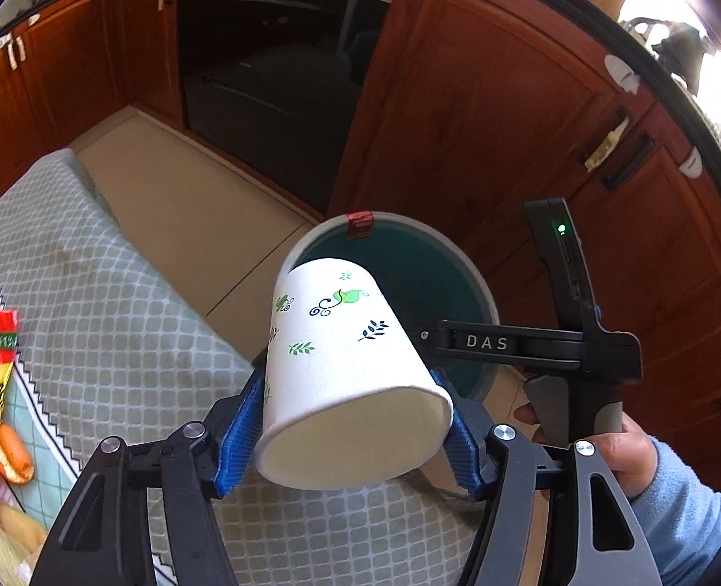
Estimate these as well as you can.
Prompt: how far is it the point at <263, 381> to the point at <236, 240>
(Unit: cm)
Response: 74.4

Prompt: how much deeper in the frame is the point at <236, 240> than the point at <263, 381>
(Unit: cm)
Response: 65.6

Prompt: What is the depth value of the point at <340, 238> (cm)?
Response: 31.8

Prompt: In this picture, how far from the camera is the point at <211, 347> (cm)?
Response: 16.6

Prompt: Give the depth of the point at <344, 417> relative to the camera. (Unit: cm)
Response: 7.7

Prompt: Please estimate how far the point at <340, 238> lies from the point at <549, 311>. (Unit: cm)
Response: 46.6

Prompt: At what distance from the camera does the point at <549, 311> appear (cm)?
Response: 52.3

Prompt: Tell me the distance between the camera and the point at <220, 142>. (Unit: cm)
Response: 74.8

